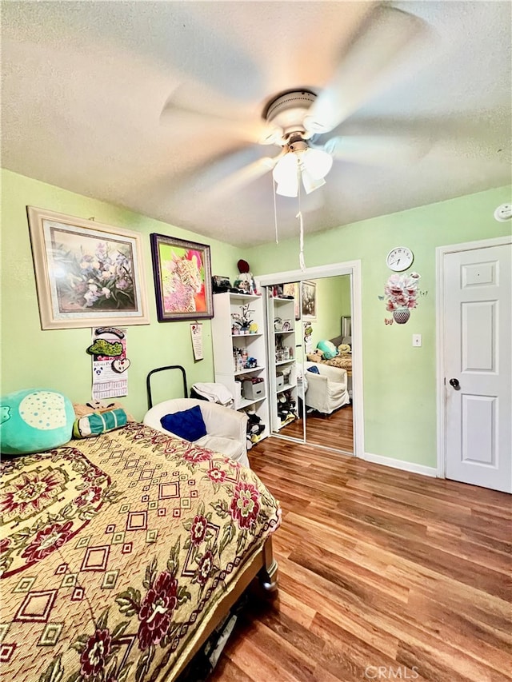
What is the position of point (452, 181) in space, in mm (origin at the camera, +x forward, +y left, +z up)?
(1879, -1398, 1133)

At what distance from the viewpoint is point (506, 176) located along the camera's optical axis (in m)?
1.84

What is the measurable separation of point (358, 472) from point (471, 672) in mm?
1442

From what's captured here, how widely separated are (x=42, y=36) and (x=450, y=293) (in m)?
2.75

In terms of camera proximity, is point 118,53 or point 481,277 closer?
point 118,53

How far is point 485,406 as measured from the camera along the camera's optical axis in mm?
2154

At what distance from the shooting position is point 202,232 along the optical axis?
272 centimetres

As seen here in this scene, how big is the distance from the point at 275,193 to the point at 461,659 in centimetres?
263

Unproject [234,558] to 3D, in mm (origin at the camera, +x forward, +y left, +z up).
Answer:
(1061, 88, -874)

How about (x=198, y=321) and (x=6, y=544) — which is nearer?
(x=6, y=544)

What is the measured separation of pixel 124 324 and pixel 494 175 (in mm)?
2912

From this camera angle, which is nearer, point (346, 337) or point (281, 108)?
point (281, 108)

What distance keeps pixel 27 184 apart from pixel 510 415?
3.78 m

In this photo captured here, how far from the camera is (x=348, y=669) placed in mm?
1078

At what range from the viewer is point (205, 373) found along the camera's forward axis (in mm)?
2896

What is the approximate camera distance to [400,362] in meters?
2.48

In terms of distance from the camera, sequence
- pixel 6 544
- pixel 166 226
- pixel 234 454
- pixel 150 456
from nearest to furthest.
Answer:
pixel 6 544 → pixel 150 456 → pixel 234 454 → pixel 166 226

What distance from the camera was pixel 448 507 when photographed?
198 centimetres

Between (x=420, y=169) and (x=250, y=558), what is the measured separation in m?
2.42

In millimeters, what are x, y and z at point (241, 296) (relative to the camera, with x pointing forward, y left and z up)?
(3059, 171, 519)

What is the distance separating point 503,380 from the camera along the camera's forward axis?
2.07 metres

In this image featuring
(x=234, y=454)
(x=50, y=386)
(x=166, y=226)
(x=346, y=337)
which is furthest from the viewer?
(x=346, y=337)

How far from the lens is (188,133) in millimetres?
1300
